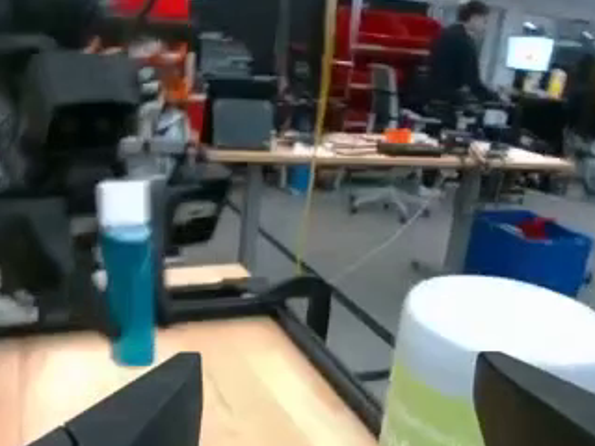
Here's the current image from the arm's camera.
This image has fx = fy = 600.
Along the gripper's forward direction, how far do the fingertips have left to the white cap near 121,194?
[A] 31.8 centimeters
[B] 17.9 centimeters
B

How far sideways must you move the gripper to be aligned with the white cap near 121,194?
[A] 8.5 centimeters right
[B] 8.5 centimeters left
B

